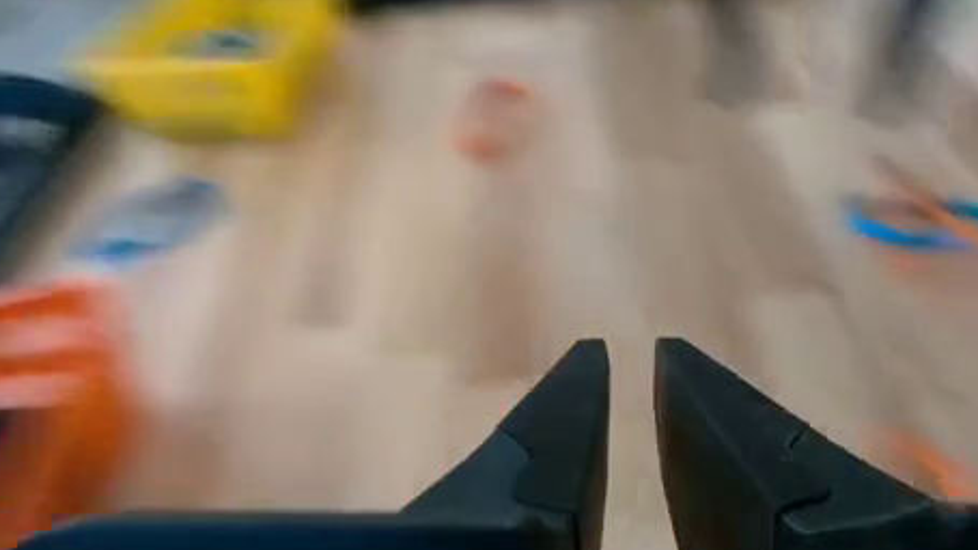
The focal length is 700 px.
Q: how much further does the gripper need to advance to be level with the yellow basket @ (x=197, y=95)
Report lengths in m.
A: ~0.319 meters
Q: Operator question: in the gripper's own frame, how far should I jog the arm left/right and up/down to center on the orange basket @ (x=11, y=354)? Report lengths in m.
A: Left: 0.229 meters / down: 0.074 meters
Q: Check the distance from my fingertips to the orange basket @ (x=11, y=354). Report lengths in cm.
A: ~28.0 centimeters
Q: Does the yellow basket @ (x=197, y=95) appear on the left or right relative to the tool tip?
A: Left
